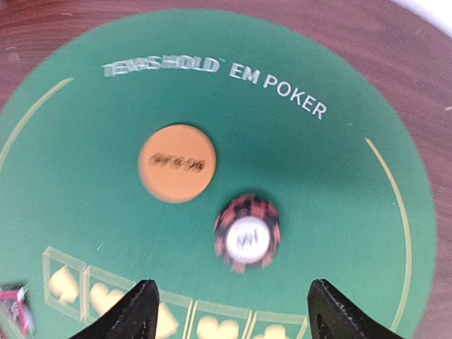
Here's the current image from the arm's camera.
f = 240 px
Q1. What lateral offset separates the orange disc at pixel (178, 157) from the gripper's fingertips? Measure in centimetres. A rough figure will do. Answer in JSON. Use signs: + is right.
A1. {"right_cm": -3}

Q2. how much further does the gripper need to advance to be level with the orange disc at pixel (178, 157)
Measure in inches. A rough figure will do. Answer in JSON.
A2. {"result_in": 3}

